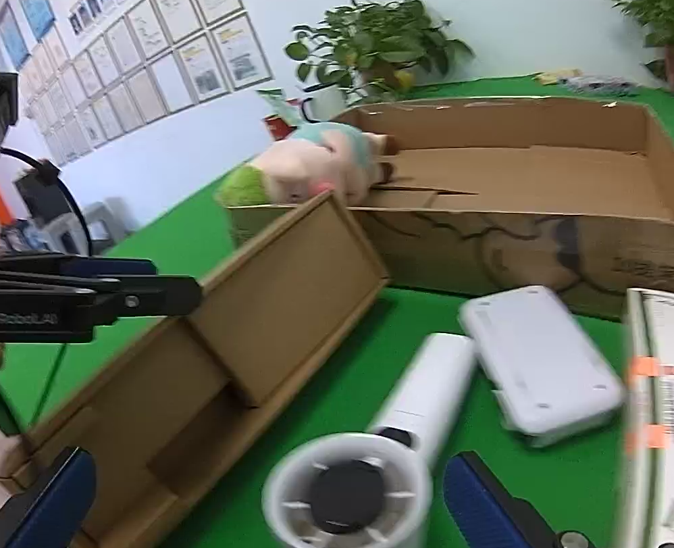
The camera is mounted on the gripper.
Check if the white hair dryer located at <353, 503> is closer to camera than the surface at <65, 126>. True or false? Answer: True
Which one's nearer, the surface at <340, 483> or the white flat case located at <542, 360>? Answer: The surface at <340, 483>
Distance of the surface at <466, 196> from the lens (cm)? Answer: Roughly 42.4 cm
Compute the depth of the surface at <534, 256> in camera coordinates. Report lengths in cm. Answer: Roughly 24.4 cm
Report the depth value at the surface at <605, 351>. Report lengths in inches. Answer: Roughly 8.6 in
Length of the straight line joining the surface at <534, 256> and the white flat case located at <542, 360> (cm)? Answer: Roughly 7.4 cm
